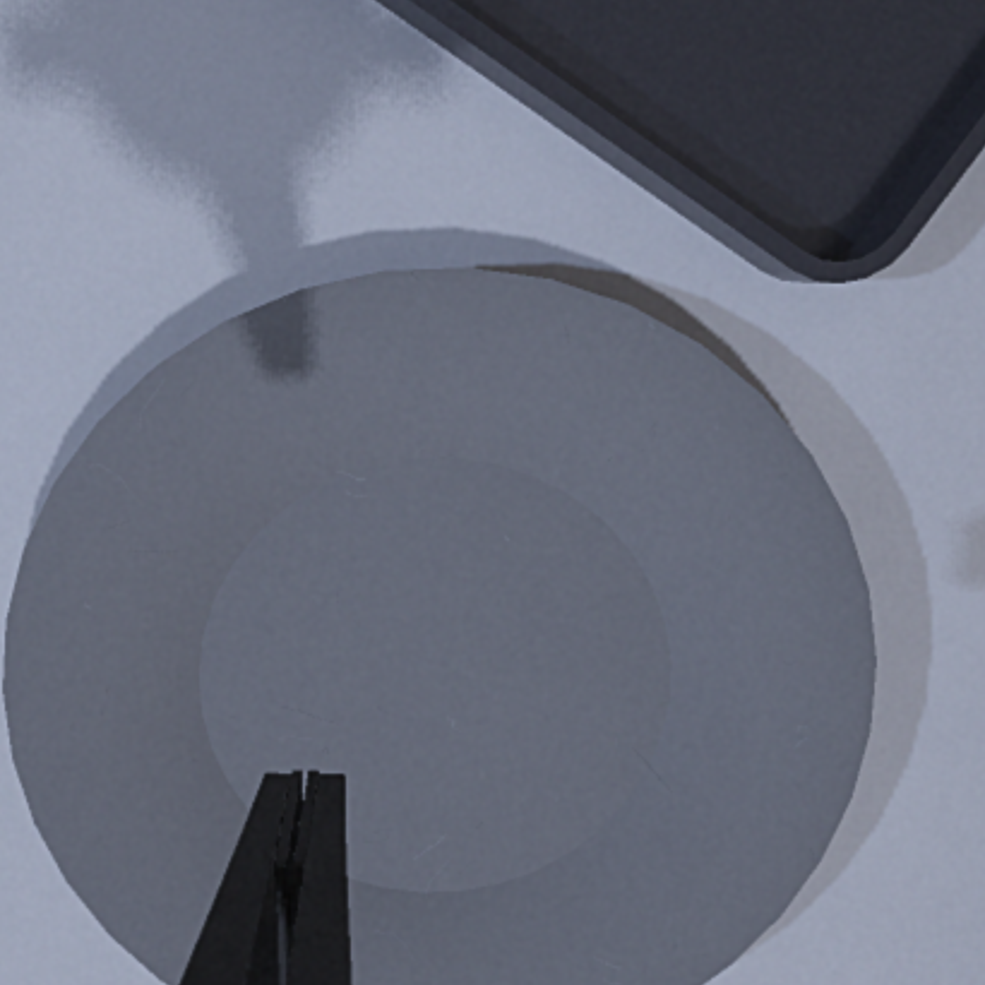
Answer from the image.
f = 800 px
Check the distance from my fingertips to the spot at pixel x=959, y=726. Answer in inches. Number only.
8.2
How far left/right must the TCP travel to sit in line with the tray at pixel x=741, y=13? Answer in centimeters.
9.3 right
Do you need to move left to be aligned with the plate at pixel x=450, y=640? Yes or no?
no
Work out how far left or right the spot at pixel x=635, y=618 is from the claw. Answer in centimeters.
7.7 right
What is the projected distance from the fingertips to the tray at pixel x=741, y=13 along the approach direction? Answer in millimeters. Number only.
107
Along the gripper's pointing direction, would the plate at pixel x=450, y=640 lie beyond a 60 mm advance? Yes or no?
yes
